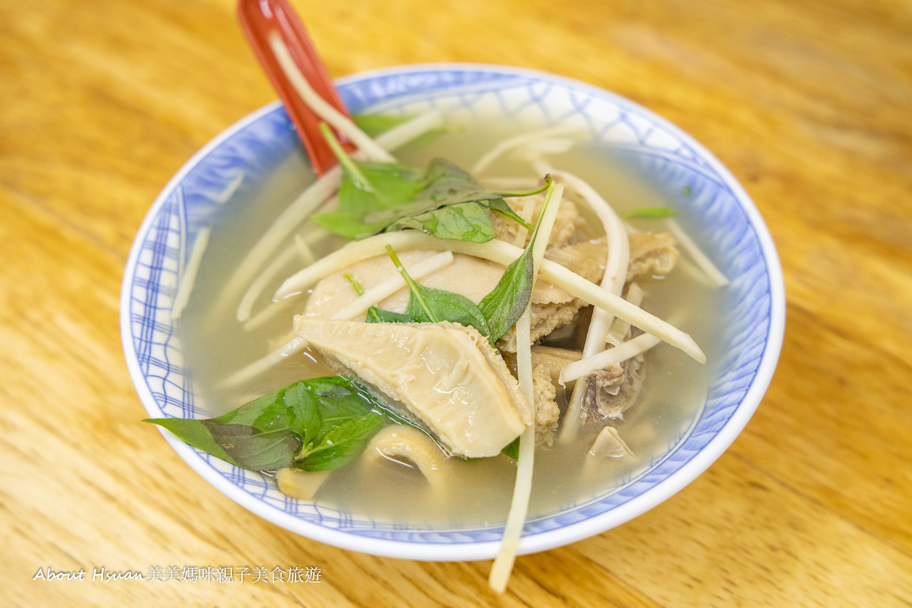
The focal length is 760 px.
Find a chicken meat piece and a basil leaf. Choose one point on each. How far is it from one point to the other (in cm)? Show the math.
Chicken meat piece: at (430, 378), depth ≈ 17.4 cm
Basil leaf: at (282, 425), depth ≈ 17.6 cm
Difference in the image plane ≈ 3.6 cm
Depth difference = 17.6 - 17.4 = 0.2 cm
Distance = √(difference in the image plane² + depth difference²) = √(3.6² + 0.2²) = 3.6 cm
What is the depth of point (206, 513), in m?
0.192
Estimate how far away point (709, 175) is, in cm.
22.0
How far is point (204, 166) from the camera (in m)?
0.228
